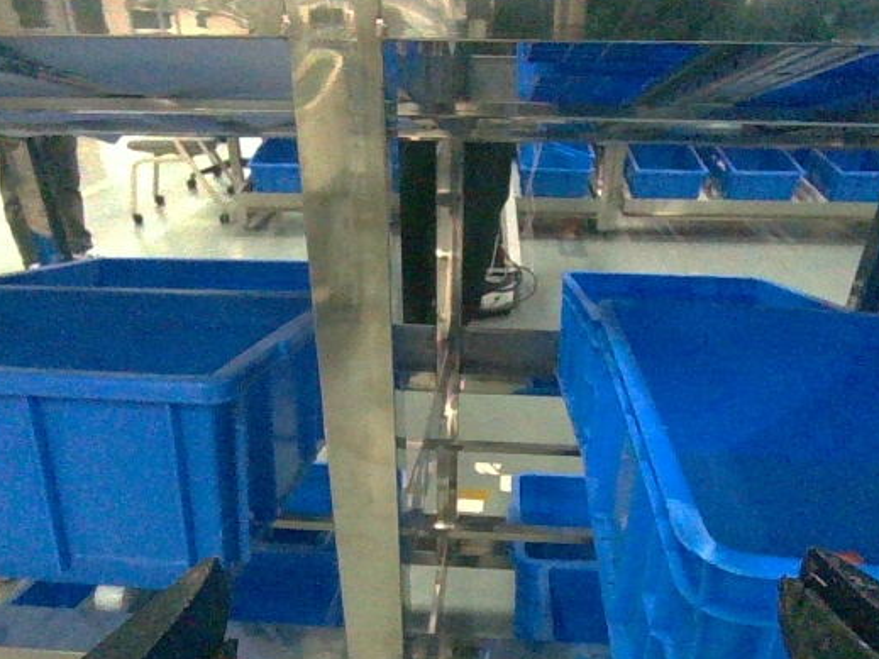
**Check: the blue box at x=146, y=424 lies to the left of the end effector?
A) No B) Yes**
B

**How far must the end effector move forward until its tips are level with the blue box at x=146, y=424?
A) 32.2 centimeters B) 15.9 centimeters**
A

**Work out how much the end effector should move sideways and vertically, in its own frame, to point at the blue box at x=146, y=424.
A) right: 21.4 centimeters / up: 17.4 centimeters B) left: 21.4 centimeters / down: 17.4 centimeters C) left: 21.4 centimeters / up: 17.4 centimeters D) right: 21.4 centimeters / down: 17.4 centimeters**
B

